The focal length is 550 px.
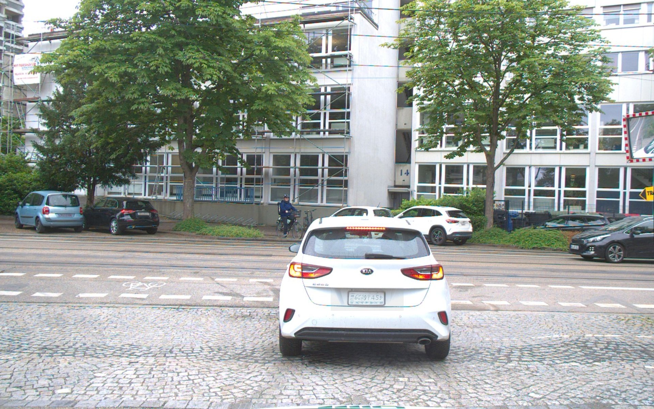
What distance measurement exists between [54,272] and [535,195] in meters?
30.7

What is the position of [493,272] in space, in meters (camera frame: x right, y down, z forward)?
(3.96, 1.67, 13.49)

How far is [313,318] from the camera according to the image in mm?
5359

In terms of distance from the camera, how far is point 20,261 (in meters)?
12.8

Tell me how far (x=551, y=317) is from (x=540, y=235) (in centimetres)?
1526

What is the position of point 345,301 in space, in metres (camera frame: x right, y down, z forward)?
(0.13, 0.91, 5.22)

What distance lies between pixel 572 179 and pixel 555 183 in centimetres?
871

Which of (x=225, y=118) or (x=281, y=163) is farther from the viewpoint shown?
(x=281, y=163)

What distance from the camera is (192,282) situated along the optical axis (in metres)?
10.8

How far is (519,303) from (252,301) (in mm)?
4676

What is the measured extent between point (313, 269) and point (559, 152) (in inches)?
1308

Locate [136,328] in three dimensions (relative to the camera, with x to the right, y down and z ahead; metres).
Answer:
(-2.53, 1.56, 7.09)

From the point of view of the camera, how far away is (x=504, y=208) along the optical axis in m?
36.4

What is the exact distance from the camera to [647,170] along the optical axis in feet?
121

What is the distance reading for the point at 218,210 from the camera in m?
32.6

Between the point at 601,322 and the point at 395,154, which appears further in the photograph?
the point at 395,154

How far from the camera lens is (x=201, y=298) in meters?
9.52

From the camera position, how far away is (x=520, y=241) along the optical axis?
23222 mm

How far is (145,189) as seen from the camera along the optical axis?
37.1 metres

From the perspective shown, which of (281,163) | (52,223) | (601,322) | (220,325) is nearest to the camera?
(220,325)

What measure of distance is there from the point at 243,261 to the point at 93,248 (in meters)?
5.26

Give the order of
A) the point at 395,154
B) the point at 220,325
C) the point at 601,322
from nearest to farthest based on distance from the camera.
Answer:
the point at 220,325 → the point at 601,322 → the point at 395,154

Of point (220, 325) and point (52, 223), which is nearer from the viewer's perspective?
point (220, 325)
